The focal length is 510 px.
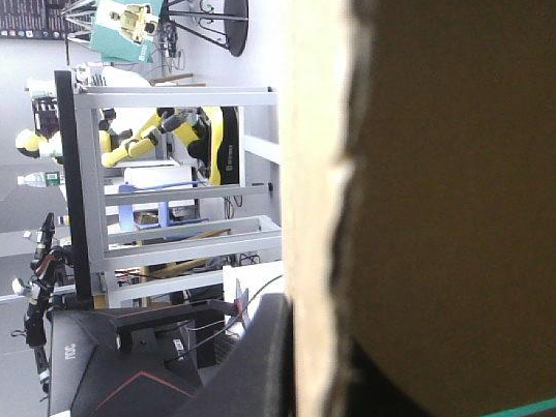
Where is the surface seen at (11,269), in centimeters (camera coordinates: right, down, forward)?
(-229.5, 52.6, 455.1)

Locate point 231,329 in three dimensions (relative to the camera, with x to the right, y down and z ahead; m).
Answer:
(-0.158, 0.412, 1.760)

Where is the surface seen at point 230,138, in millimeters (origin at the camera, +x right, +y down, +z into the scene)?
(-324, -481, 3479)

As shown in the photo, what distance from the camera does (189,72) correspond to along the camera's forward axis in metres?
4.784

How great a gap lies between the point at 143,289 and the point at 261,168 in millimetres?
1408

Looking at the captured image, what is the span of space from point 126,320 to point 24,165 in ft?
12.437

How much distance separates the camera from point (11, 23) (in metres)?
4.627

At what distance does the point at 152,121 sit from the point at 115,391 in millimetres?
2476

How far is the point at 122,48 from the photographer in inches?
132.30

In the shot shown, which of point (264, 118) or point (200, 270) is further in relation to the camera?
point (264, 118)

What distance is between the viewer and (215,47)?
3922 millimetres

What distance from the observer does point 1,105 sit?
4611mm

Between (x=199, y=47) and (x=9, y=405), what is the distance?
299.8cm

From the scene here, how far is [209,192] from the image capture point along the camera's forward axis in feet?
11.195

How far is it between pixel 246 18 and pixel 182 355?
7.625 ft

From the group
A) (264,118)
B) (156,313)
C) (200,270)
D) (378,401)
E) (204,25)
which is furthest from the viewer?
(204,25)

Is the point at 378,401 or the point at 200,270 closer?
the point at 378,401

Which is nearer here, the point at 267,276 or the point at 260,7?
the point at 267,276

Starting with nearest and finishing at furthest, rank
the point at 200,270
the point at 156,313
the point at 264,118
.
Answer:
the point at 156,313
the point at 200,270
the point at 264,118

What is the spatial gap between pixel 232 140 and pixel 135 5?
1.032m

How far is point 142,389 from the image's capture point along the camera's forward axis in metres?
1.349

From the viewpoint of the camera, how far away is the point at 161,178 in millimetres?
4488

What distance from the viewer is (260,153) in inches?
121.86
